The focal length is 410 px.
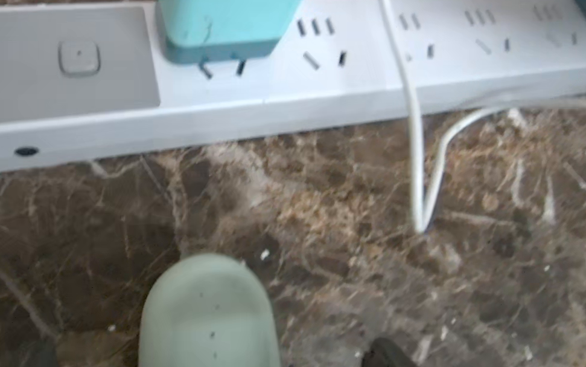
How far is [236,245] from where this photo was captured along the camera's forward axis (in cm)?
15.3

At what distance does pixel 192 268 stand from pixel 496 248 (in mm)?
139

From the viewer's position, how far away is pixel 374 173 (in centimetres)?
18.8

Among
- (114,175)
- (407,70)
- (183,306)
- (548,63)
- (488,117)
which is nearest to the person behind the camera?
(183,306)

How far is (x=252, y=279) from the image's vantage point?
12.7 centimetres

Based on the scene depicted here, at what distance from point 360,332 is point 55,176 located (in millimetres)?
123

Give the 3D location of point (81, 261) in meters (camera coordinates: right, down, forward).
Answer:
(-0.072, 0.025, 0.129)

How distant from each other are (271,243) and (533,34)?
0.152 meters

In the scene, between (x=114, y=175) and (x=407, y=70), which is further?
(x=407, y=70)

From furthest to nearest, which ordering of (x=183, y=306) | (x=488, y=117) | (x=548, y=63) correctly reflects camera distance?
1. (x=488, y=117)
2. (x=548, y=63)
3. (x=183, y=306)

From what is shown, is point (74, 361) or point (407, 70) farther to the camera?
point (407, 70)

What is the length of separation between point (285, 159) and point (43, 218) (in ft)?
0.312

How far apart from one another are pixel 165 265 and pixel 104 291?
2.2 centimetres

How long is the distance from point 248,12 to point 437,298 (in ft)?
0.421

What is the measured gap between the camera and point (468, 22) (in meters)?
0.193

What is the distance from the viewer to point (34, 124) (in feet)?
0.346

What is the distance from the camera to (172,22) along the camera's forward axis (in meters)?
0.111

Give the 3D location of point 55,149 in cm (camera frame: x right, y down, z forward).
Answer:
(-7.8, -1.0, 12.0)

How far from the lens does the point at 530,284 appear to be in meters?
0.201

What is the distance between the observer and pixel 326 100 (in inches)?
6.05

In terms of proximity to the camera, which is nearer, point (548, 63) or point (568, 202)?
point (548, 63)

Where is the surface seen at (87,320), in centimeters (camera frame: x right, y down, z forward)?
(-6.7, 4.2, 12.5)

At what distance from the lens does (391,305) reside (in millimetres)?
172
